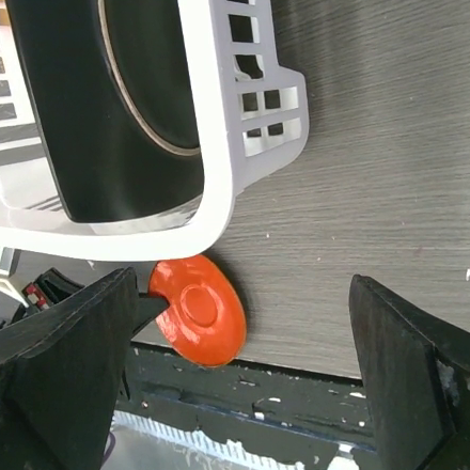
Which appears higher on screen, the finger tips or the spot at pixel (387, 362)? the finger tips
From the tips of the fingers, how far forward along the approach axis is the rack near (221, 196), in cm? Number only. 6.9
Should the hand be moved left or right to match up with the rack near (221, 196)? left
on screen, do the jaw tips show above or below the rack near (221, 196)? below
